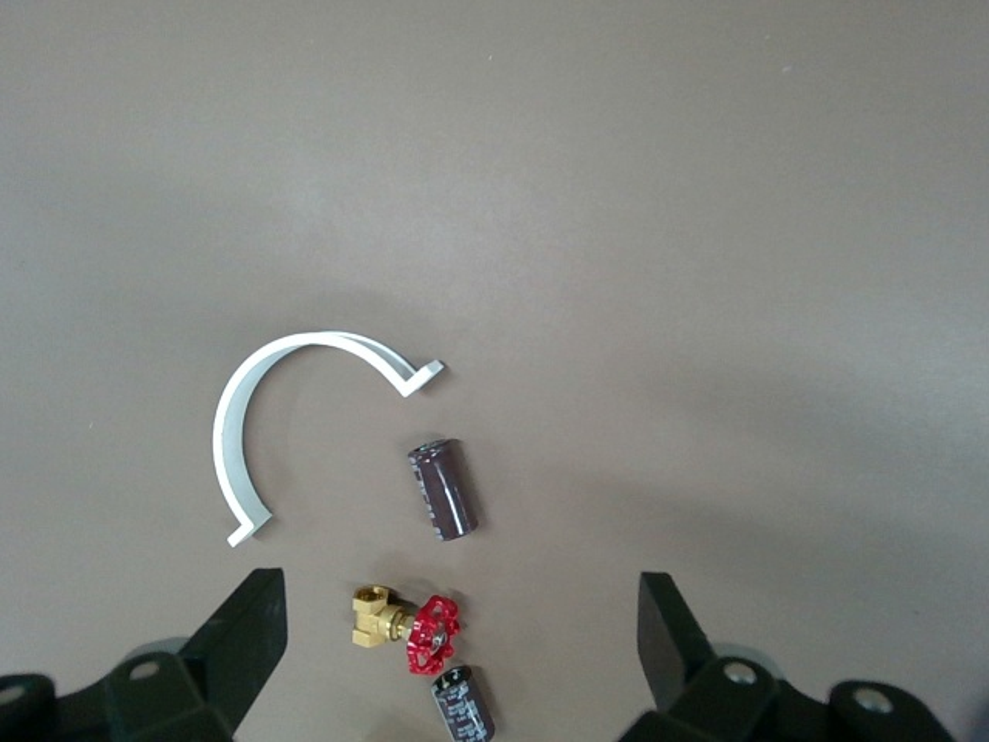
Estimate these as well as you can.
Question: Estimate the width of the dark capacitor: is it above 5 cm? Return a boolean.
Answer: False

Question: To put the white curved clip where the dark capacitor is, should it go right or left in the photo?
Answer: Right

